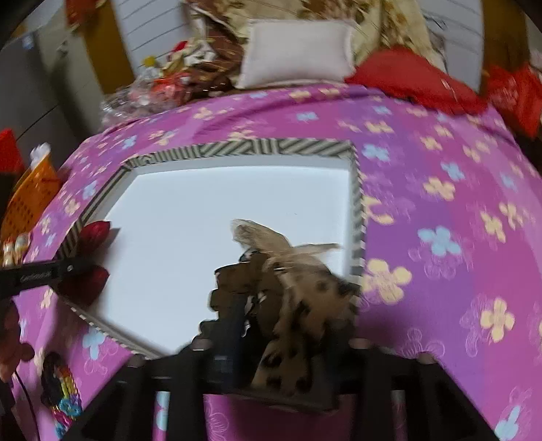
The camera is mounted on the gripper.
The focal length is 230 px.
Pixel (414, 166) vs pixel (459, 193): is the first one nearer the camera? Nope.
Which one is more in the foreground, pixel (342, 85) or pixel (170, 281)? Should be pixel (170, 281).
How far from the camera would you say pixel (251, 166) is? 263 mm or so.
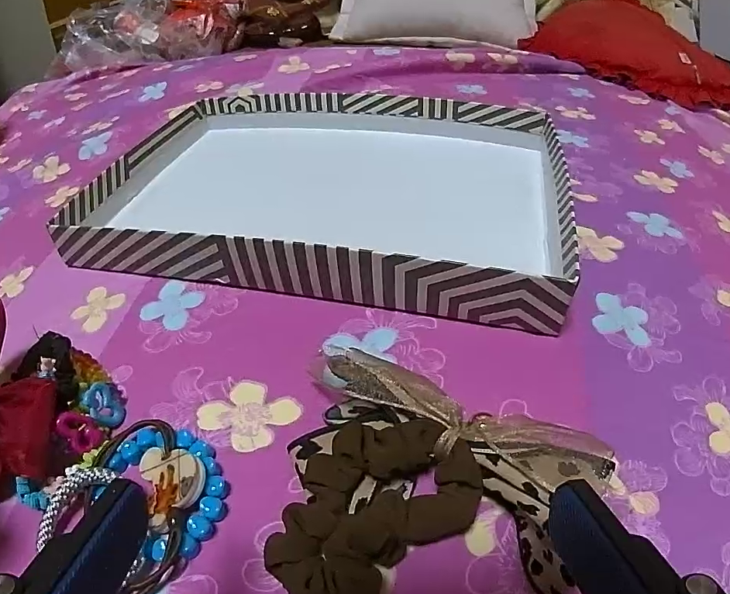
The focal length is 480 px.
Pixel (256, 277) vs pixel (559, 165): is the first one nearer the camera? Yep.
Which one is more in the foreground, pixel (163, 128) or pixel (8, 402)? Should be pixel (8, 402).
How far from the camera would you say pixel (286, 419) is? 201 mm or so.
